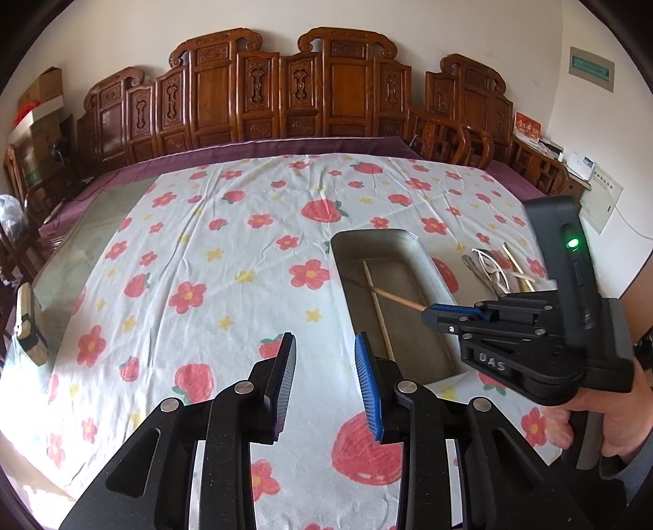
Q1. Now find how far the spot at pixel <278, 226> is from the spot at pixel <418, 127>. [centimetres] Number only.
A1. 107.5

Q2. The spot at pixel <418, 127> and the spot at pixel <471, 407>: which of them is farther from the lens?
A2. spot at pixel <418, 127>

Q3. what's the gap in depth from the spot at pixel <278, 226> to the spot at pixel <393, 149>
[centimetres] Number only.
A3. 62.9

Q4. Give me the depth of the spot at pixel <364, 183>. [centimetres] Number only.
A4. 53.7

